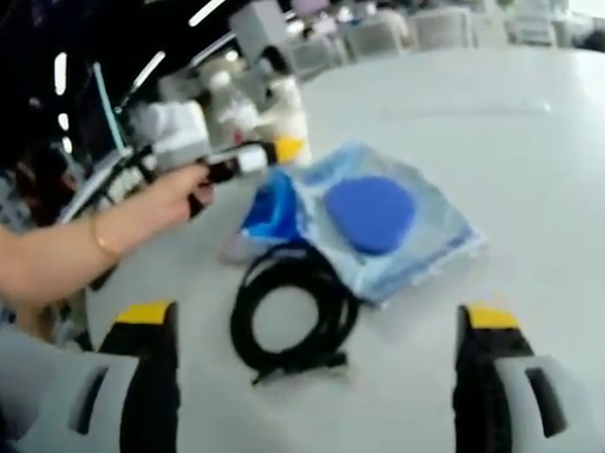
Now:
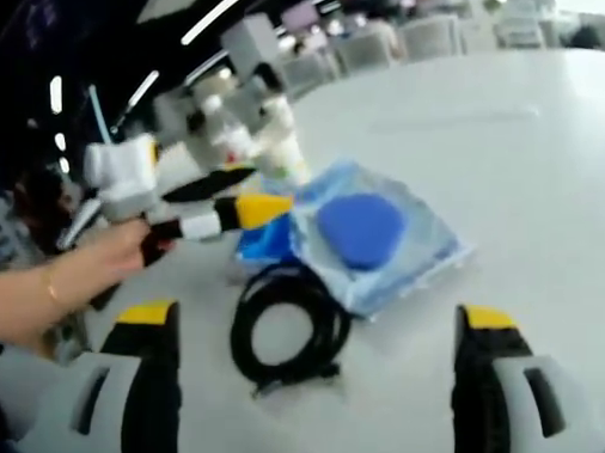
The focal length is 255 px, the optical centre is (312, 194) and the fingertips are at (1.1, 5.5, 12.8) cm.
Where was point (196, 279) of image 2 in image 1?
[199, 259]
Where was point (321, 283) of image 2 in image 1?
[328, 266]
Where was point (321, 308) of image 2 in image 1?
[327, 294]
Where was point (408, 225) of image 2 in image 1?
[420, 211]
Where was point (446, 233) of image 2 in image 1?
[460, 221]
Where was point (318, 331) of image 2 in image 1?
[324, 318]
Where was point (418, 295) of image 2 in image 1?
[431, 282]
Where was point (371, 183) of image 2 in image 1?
[381, 166]
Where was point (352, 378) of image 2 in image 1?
[358, 367]
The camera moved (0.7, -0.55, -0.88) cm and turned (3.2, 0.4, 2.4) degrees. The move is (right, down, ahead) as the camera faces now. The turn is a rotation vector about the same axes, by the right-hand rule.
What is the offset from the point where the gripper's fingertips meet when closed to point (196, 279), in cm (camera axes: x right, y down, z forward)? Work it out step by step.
Match in image 1: (199, 259)
Lens distortion: too large to triangulate
Estimated depth ≈ 30.0 cm
Right of the camera ≈ -15.4 cm
Down from the camera ≈ 11.2 cm
Offset = (right, down, depth) - fingertips = (-15.4, 11.2, 30.0) - (1.1, 5.5, 12.8) = (-16.5, 5.7, 17.2) cm
Would the fingertips close on that exact spot? no
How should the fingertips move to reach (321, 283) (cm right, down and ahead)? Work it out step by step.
Match in image 1: (328, 266)
Lens distortion: small
Corrected for the turn = (328, 266) rotated by (-3.2, -0.4, -2.4) degrees = (330, 281)
Parallax in x = 330 - 321 = 9 px, too small to triangulate
Estimated depth ≈ 20.7 cm
Right of the camera ≈ 0.7 cm
Down from the camera ≈ 7.6 cm
Offset = (right, down, depth) - fingertips = (0.7, 7.6, 20.7) - (1.1, 5.5, 12.8) = (-0.4, 2.1, 7.9) cm
Would the fingertips close on that exact spot? no
